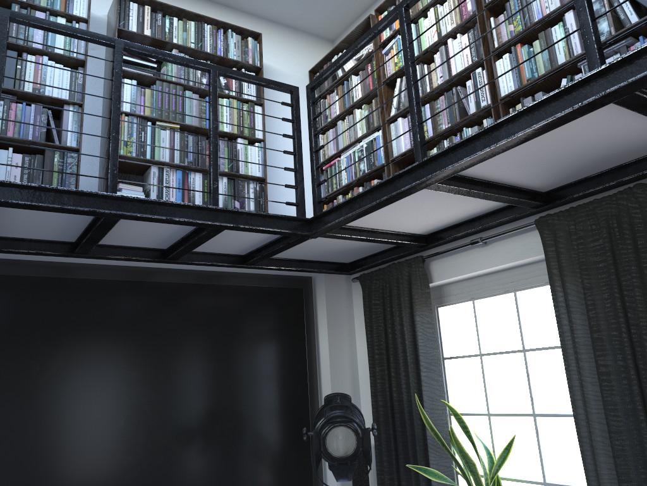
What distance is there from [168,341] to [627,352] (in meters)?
2.59

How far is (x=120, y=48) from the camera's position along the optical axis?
2.81 meters

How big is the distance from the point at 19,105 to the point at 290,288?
6.99ft

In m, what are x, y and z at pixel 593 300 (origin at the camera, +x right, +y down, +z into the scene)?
(1.24, 0.37, 2.57)

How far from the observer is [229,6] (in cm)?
442

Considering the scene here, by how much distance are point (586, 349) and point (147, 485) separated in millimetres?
2547

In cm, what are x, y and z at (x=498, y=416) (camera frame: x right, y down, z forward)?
(101, 113, 323)

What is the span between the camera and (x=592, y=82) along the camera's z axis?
1.80 meters

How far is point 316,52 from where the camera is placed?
4.82 m

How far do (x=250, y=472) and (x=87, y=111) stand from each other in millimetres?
2552

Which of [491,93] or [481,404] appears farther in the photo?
[481,404]

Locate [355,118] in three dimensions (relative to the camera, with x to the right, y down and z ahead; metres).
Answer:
(0.23, -0.74, 4.07)

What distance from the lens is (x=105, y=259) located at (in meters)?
3.39

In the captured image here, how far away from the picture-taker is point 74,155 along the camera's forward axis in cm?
319

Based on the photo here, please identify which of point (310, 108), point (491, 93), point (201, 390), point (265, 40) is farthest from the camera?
point (265, 40)

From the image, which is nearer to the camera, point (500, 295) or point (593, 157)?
point (593, 157)

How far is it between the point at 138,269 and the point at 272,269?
2.97 feet

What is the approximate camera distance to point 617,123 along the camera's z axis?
2.13 meters

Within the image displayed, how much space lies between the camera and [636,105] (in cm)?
184

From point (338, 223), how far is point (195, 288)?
1.34 m

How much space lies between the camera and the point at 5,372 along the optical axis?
3.06m

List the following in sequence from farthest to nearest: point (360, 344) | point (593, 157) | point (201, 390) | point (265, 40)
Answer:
point (265, 40)
point (360, 344)
point (201, 390)
point (593, 157)
